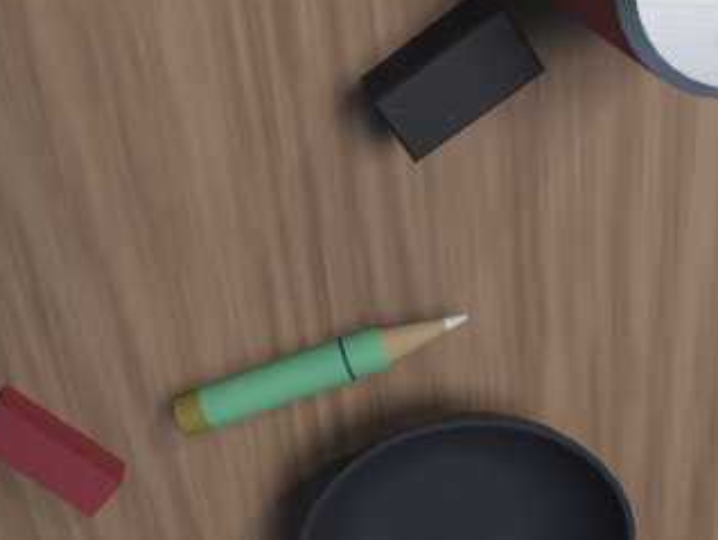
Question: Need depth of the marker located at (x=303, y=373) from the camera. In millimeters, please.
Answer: 424 millimeters.

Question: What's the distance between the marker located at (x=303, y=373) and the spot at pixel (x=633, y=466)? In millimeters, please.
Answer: 160 millimeters.

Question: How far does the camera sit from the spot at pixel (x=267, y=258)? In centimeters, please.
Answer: 42.1 centimeters.

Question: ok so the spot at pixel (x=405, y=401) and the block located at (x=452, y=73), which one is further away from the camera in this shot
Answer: The spot at pixel (x=405, y=401).

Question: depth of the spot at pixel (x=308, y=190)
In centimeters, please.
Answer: 41.1 centimeters.

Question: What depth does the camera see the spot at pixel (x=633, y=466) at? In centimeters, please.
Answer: 47.9 centimeters.

